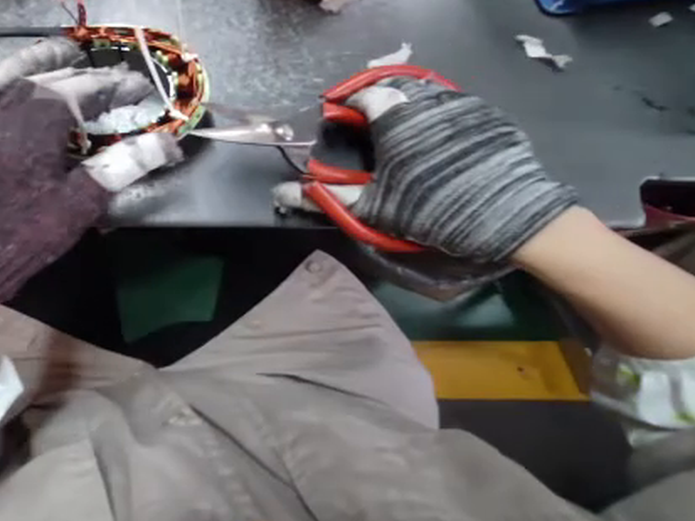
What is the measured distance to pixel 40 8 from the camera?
30.0 cm

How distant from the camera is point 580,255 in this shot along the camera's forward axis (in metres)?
0.31

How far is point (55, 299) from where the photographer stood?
0.72m

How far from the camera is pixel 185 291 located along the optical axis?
0.73m

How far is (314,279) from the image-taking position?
0.57 metres

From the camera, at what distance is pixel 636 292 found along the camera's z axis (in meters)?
0.32

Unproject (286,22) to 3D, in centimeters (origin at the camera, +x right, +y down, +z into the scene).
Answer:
(-3.6, -22.0, 35.4)

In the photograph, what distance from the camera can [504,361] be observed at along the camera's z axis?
1206 mm

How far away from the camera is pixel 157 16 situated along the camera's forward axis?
1.052 ft

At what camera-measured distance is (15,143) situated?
187 mm
